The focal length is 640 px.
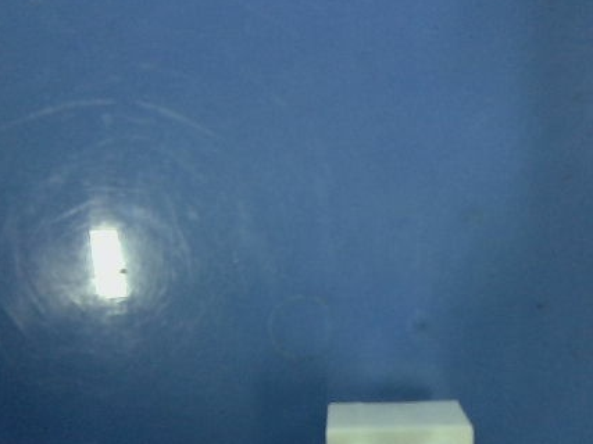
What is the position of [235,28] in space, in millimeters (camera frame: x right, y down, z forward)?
(-15, -47, 160)

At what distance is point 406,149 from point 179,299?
0.069 meters

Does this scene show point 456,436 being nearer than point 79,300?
Yes

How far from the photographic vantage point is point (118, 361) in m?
0.169

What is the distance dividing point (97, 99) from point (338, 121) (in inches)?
2.31

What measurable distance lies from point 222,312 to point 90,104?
0.061 metres

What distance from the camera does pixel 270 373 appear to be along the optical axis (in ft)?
0.548

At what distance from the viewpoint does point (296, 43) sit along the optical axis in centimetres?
16.0

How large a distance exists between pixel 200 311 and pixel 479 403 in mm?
77

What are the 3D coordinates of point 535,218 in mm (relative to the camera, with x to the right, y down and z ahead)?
(61, -1, 160)

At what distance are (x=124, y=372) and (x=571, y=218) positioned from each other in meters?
0.122

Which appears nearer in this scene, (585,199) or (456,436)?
(456,436)

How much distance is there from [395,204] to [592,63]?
60 mm

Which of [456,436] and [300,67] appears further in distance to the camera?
[300,67]

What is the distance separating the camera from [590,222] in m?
0.159

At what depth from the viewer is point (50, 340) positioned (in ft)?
0.557

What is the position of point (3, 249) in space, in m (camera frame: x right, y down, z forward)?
(-0.073, 0.007, 0.168)

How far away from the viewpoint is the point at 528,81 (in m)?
0.157

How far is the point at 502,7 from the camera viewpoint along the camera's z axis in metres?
0.156

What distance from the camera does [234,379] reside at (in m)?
0.168

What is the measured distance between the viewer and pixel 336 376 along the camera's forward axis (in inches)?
6.54
